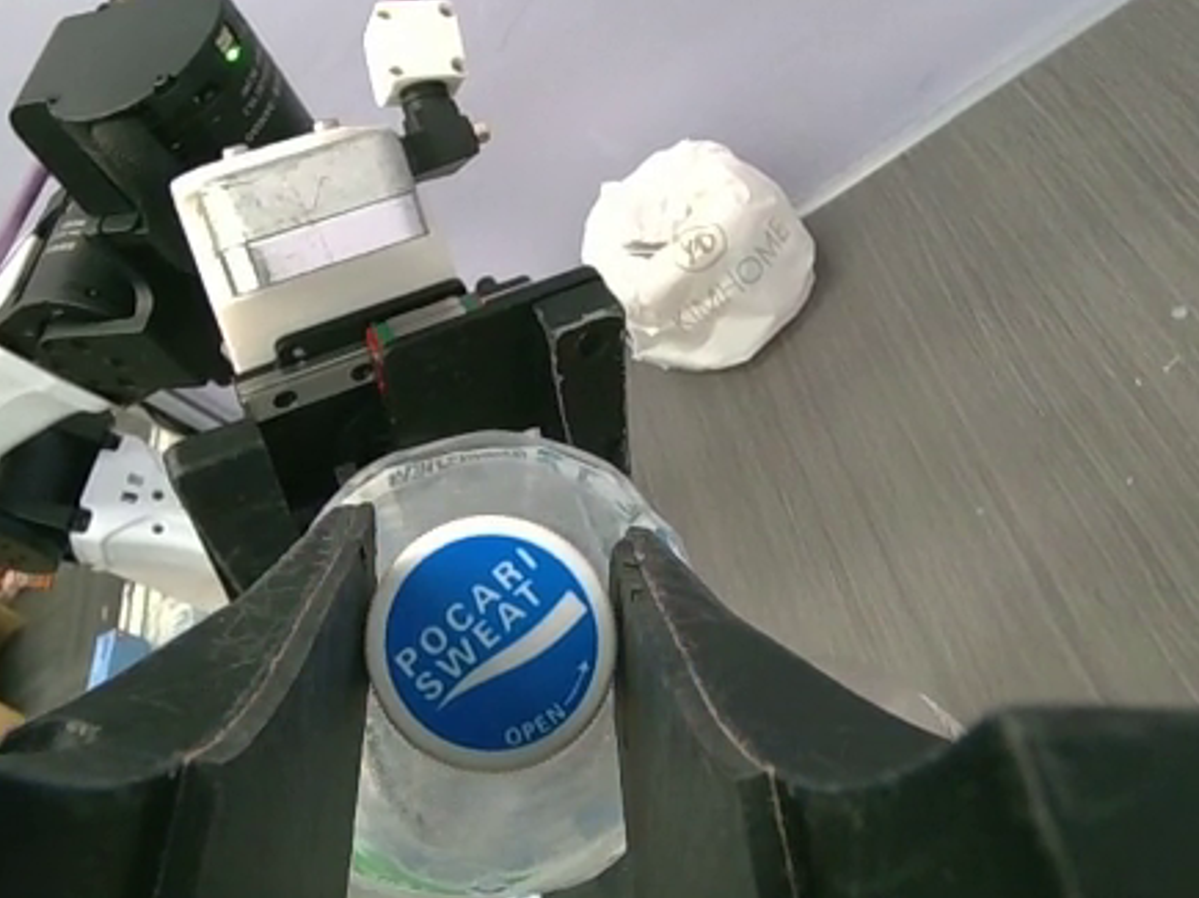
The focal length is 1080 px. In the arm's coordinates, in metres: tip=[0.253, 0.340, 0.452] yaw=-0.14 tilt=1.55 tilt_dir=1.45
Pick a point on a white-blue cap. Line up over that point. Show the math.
White-blue cap: at (489, 612)
Going straight down, the gripper lands at: (493, 533)
Error right in the image ~ 0.007 m
Error up in the image ~ -0.018 m
Image right, in the arm's axes = (cos(yaw), sin(yaw)) = (cos(-0.14), sin(-0.14)) = (0.990, -0.140)
Image up, in the arm's axes = (-sin(yaw), cos(yaw)) = (0.140, 0.990)
Move = error right * image right + error up * image up = 0.007 * (0.990, -0.140) + (-0.018) * (0.140, 0.990) = (0.004, -0.019) m
Target = tip + move = (0.253, 0.340) + (0.004, -0.019) = (0.257, 0.321) m
Distance to move = sqrt(0.004**2 + (-0.019)**2) = 0.019 m
Lined up before the move (within 0.02 m)? 0.019 < 0.02, so yes
